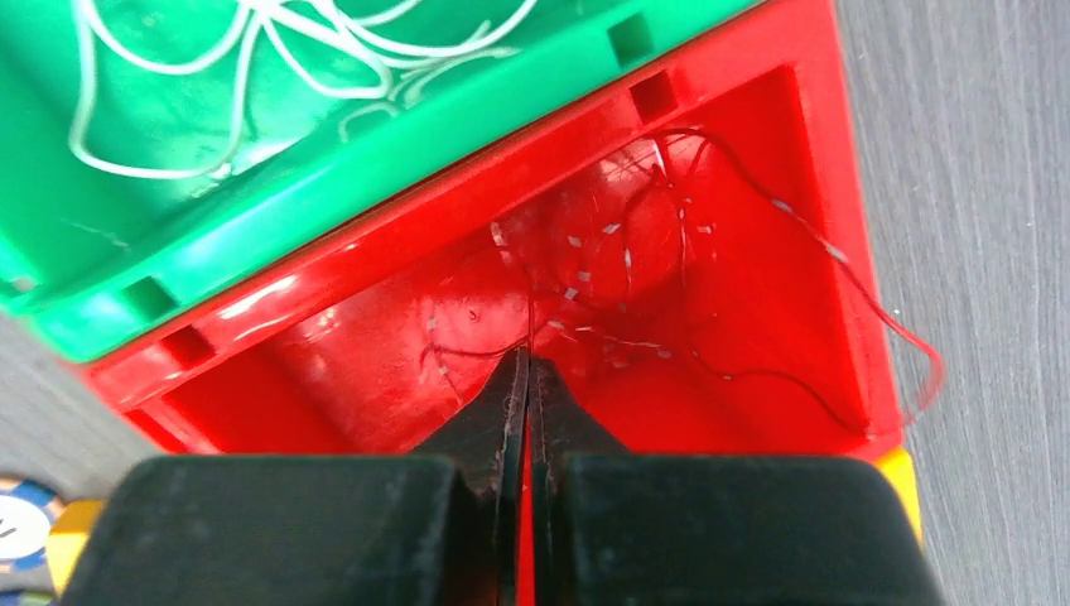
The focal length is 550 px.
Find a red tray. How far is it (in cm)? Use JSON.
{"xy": [703, 325], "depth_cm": 20.2}
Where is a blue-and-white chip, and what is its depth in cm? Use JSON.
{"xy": [32, 504], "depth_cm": 17.8}
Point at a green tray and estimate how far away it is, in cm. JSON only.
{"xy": [305, 182], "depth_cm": 8.6}
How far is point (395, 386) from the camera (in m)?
0.190
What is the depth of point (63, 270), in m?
0.116
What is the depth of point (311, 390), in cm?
18.0
